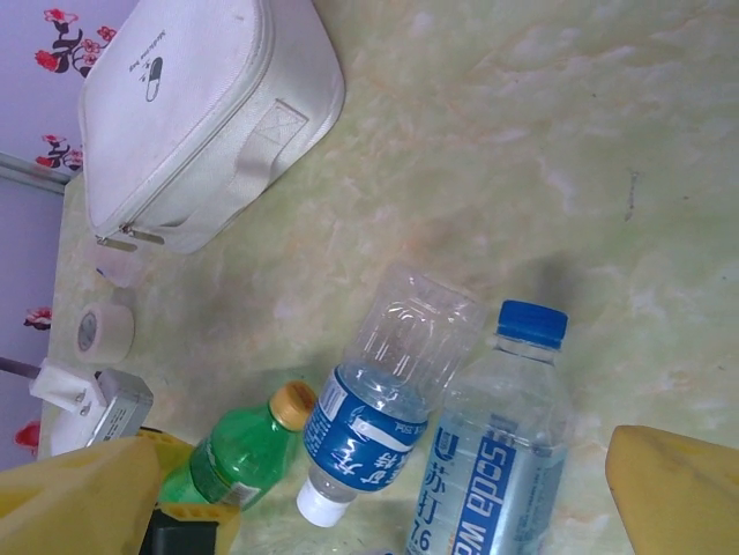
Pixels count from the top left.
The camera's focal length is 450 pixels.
What distance is there between point [219, 148] and the yellow cap at [293, 406]? [mm] Answer in JSON.
Answer:
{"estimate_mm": 200}
Estimate depth: point [348, 450]. [mm] Answer in JSON.
Answer:
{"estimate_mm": 237}
The yellow cap at [293, 406] — depth? [mm] Answer in JSON.
Answer:
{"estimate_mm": 289}
How far is point [687, 267] to point [348, 450]? [mm] Answer in JSON.
Answer:
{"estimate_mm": 192}
which is deeper point [687, 267] or point [219, 148]
Answer in JSON.
Answer:
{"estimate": "point [219, 148]"}
how far away is point [591, 311] from the camera in this shot
[mm] Answer in JSON.
Answer:
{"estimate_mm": 237}
what depth is point [163, 83] at
[mm] Answer in JSON.
Answer:
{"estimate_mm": 374}
What's the distance to point [163, 347] from the camera position? [mm] Answer in JSON.
Answer:
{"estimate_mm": 466}
